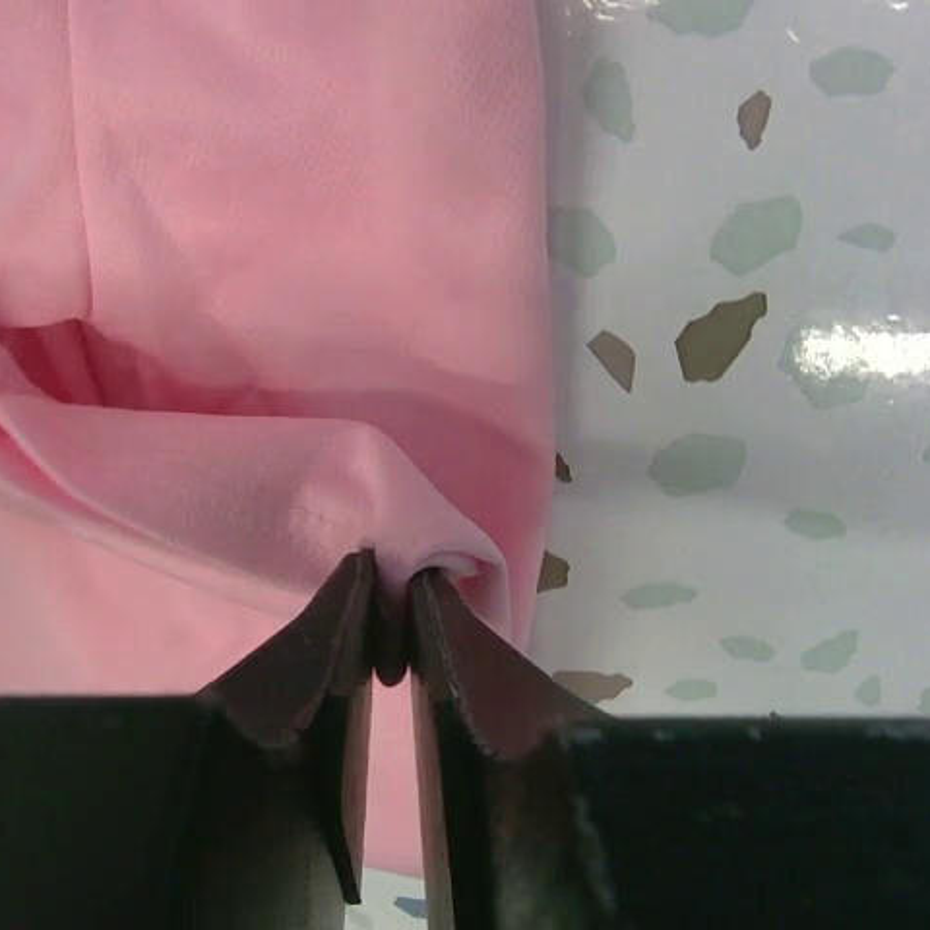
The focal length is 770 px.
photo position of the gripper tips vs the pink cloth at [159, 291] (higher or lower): lower
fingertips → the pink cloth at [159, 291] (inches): 3
